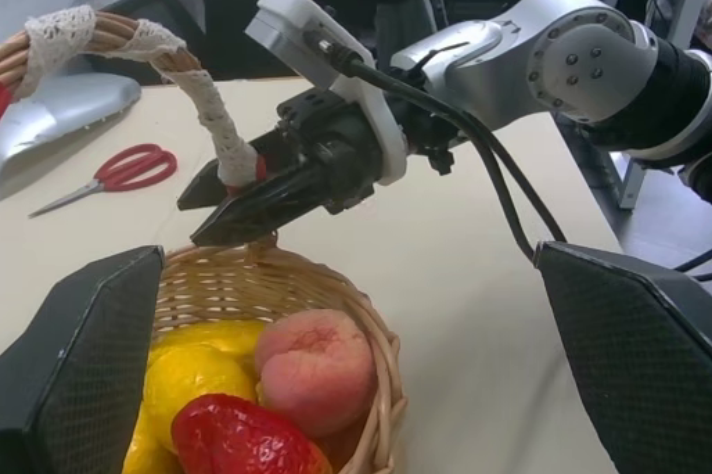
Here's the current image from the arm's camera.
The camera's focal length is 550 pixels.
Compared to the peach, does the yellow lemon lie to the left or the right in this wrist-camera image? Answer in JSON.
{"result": "left"}
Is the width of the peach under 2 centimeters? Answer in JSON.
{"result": false}
